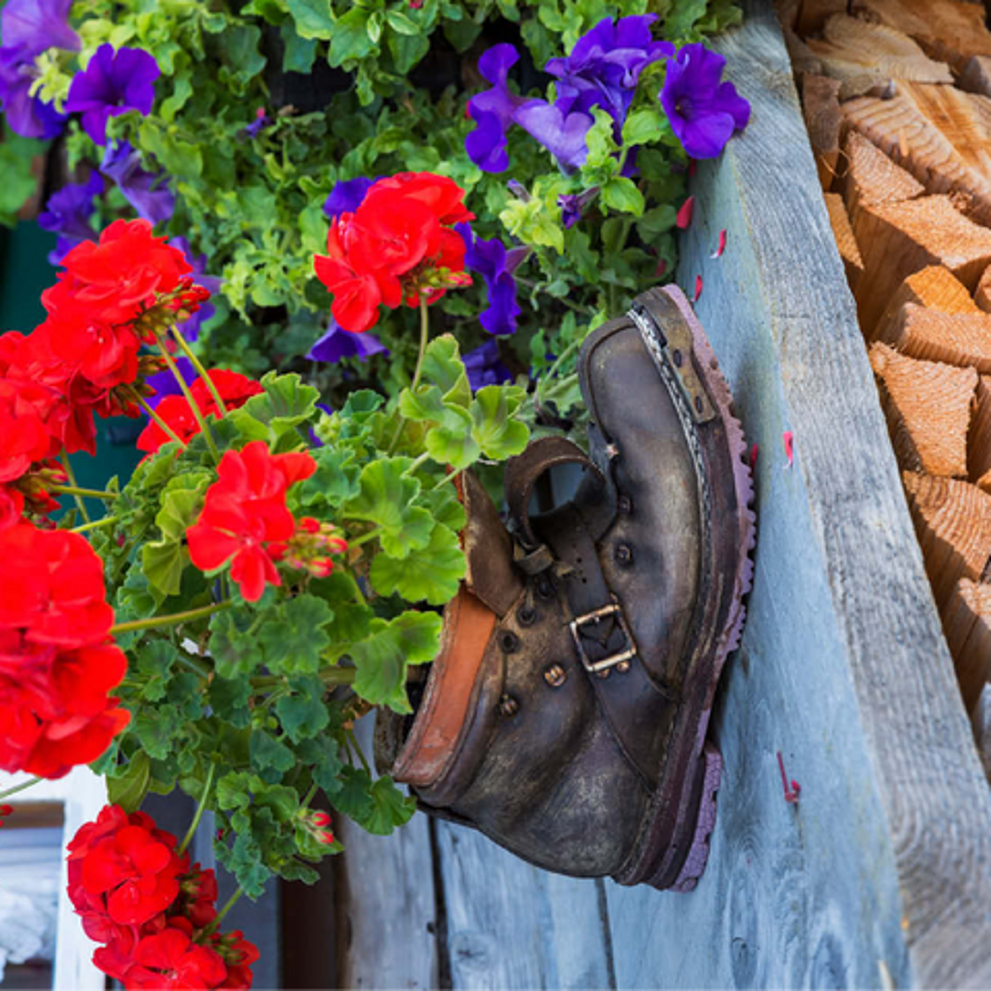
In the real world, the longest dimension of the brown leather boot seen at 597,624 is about 29.2cm.
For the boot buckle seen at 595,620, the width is 3.0cm.
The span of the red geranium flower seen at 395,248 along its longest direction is 8.2cm.
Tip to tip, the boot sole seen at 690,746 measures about 30.1cm.
